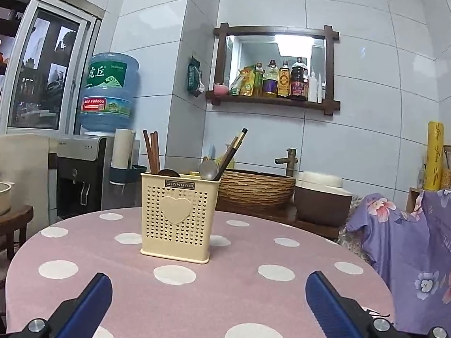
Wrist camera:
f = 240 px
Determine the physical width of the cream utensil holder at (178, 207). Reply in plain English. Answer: The cream utensil holder at (178, 207) is approximately 13.1 centimetres in width.
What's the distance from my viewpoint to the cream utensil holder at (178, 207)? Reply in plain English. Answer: The cream utensil holder at (178, 207) lies at roughly 42.7 centimetres from the camera.
